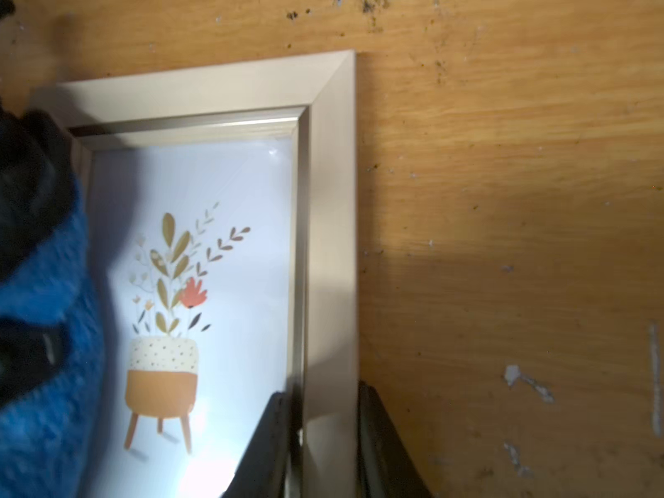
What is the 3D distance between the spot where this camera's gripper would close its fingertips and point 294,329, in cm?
2.7

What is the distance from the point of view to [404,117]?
0.12 meters

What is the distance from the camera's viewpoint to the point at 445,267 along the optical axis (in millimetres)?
107

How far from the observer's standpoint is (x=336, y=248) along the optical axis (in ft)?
0.31

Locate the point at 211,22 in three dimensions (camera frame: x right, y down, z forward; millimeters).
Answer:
(-59, -103, 131)

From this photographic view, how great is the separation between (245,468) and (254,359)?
0.04 meters

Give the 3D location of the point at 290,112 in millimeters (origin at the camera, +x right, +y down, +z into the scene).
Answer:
(-16, -48, 104)

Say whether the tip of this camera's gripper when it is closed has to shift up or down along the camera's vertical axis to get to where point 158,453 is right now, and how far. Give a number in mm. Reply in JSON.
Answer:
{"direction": "down", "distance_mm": 19}

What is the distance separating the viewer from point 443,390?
3.97 inches

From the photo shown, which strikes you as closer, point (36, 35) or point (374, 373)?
point (374, 373)

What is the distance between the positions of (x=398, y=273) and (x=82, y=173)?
13.7 centimetres

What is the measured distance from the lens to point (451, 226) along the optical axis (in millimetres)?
109

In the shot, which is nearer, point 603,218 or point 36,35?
point 603,218

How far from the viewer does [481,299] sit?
10.4 centimetres

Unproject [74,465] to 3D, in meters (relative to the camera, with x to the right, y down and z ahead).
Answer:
(-0.084, 0.066, 0.084)

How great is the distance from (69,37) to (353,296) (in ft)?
0.64

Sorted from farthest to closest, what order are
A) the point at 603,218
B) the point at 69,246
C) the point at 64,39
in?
the point at 64,39 > the point at 603,218 > the point at 69,246

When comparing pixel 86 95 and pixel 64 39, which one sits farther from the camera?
pixel 64 39

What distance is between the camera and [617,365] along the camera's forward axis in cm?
9.9

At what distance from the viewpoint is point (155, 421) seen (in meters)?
0.10

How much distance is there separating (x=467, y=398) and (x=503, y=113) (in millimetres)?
99

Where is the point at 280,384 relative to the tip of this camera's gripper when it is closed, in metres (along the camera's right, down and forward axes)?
(-0.015, -0.006, 0.002)

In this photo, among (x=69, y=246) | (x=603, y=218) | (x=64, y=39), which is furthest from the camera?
(x=64, y=39)

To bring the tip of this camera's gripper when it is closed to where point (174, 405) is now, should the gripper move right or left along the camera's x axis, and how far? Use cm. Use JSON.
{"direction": "left", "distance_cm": 5.5}

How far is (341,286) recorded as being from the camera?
0.298 feet

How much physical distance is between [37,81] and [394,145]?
188mm

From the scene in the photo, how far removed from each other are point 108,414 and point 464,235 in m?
0.15
